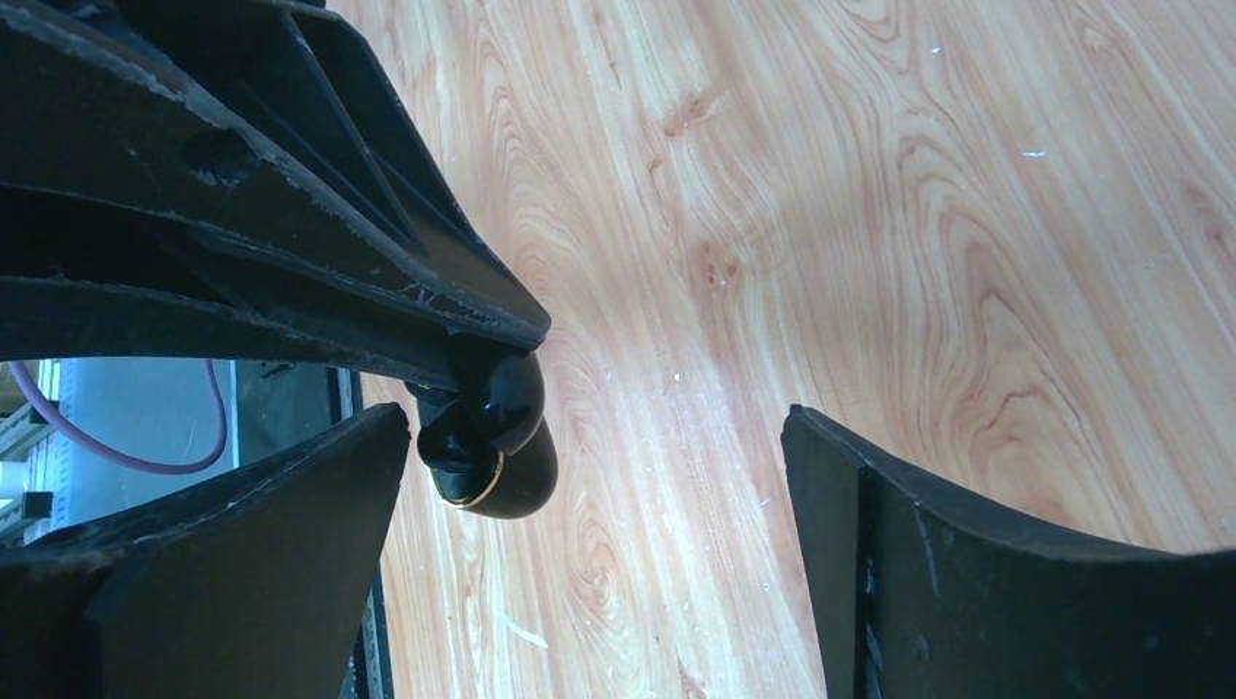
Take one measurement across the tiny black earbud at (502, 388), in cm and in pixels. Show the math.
Actual size: about 1.9 cm
Edges: (460, 401), (541, 377)
Apparent size = sqrt((541 - 460)^2 + (401 - 377)^2) = 84 px
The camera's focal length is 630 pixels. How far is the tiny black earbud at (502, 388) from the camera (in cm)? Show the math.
Depth = focal length * actual size / apparent size = 630 * 1.9 / 84 = 14.2 cm
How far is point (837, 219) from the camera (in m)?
0.281
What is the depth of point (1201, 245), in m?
0.212
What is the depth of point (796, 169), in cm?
29.5
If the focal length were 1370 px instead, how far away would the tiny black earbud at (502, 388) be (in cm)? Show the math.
Depth = focal length * actual size / apparent size = 1370 * 1.9 / 84 = 31.0 cm
